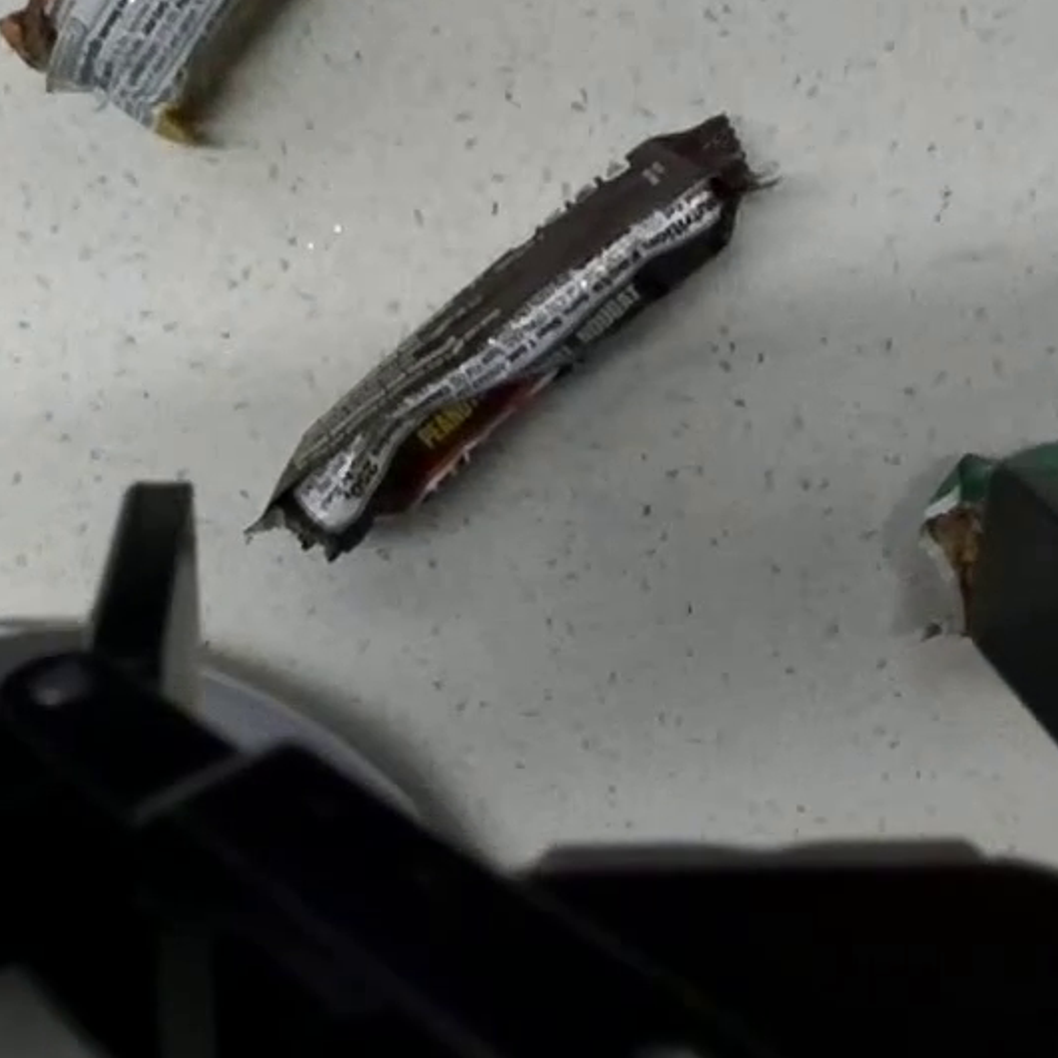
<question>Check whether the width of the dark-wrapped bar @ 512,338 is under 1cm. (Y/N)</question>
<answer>N</answer>
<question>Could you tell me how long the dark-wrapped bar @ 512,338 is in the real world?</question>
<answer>13.5cm</answer>
